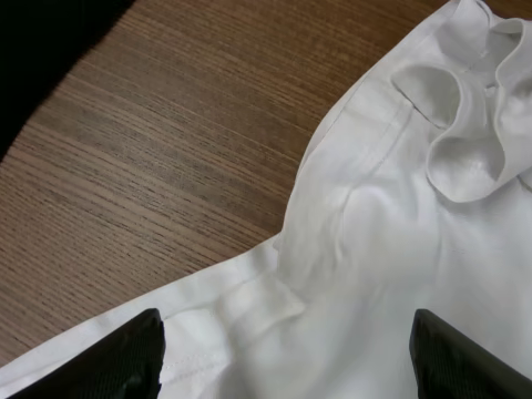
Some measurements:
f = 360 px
Operator: Which direction, left or right, would you tug the black garment seen at (10, 42) to get it nearer the middle of the image?
Robot: right
Operator: Would the black garment seen at (10, 42) get closer to the centre if the camera's view shifted left?
Robot: yes
